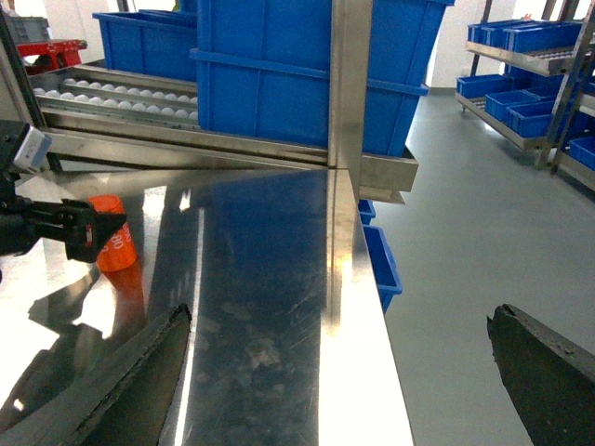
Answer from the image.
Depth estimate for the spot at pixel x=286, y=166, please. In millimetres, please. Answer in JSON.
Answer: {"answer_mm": 764}
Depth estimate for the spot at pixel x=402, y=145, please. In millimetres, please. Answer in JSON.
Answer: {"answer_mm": 806}
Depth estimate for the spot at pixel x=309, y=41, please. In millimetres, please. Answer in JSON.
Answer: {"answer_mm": 713}
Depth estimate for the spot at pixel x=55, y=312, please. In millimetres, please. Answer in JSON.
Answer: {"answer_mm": 395}
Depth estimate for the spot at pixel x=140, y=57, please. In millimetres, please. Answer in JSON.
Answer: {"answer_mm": 1161}
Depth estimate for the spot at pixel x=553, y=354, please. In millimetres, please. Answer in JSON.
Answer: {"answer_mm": 75}
